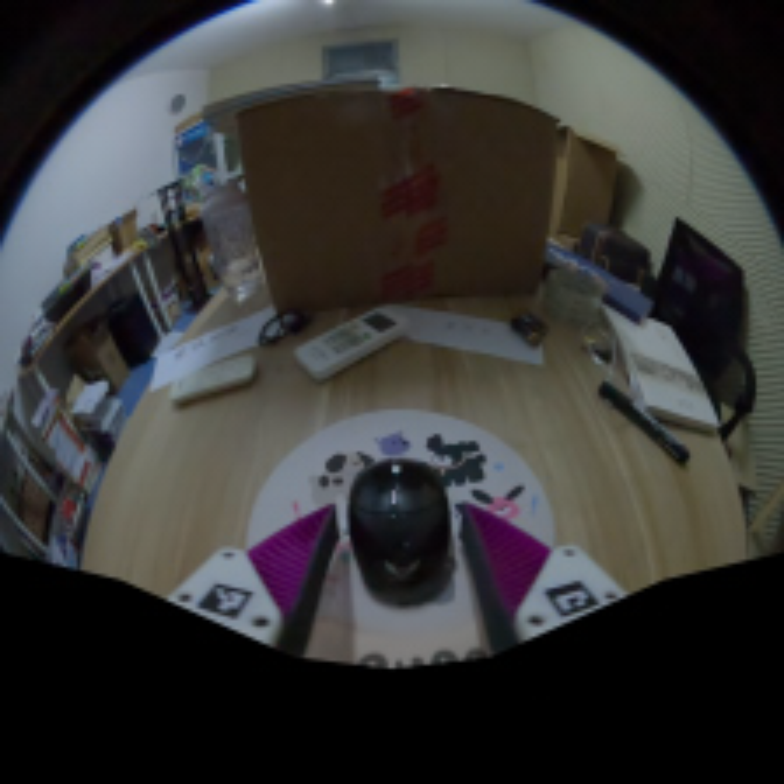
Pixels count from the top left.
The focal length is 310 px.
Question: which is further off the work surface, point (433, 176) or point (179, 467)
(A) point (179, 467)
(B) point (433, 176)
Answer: (B) point (433, 176)

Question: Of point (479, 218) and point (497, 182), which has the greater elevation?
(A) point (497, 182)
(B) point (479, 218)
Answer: (A) point (497, 182)

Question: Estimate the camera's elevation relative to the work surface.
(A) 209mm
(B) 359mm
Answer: (A) 209mm

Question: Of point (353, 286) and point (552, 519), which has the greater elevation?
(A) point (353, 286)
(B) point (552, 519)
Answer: (A) point (353, 286)

